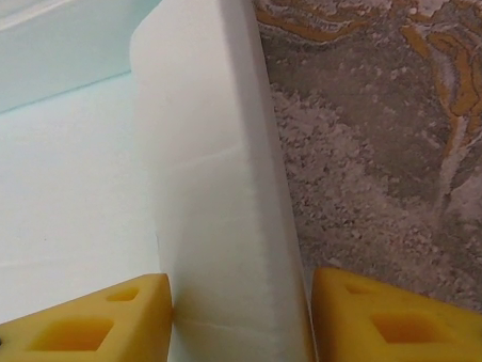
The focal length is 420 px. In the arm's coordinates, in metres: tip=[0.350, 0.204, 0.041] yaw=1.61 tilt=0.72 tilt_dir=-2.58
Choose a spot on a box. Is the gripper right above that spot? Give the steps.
Box: pixel (87, 139)
Where the gripper would land: (241, 291)
Error right in the image: about -0.060 m
Error up in the image: about 0.041 m
Image right, in the arm's axes = (cos(yaw), sin(yaw)) = (cos(1.61), sin(1.61)) = (-0.039, 0.999)
Image up, in the arm's axes = (-sin(yaw), cos(yaw)) = (-0.999, -0.039)
Move = error right * image right + error up * image up = -0.060 * (-0.039, 0.999) + 0.041 * (-0.999, -0.039) = (-0.039, -0.062) m
New position = tip + move = (0.350, 0.204) + (-0.039, -0.062) = (0.311, 0.142) m
Length of the move = sqrt((-0.039)^2 + (-0.062)^2) = 0.073 m
Lined up (within 0.02 m)? 0.073 >= 0.02, so no
